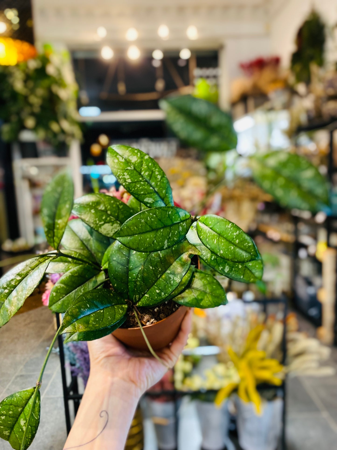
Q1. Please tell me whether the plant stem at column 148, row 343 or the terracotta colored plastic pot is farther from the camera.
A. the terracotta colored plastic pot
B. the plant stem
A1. A

